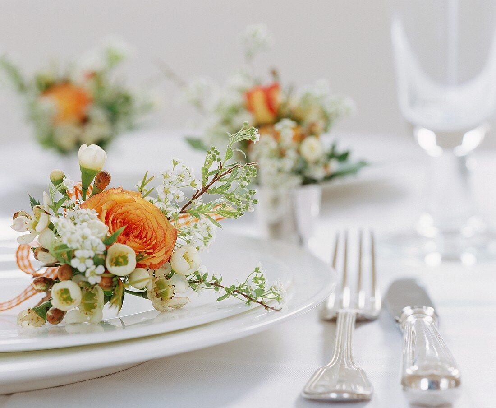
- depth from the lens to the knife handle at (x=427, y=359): 34.6 centimeters
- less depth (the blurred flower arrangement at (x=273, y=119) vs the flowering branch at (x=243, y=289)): the flowering branch
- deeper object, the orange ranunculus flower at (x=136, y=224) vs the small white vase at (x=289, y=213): the small white vase
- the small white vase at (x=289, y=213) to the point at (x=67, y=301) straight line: 24.2 centimeters
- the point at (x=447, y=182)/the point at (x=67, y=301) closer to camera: the point at (x=67, y=301)
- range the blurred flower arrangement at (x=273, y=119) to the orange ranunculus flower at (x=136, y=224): 22.3 centimeters
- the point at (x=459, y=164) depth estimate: 62.7 centimeters
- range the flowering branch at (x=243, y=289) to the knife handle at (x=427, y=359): 8.4 centimeters
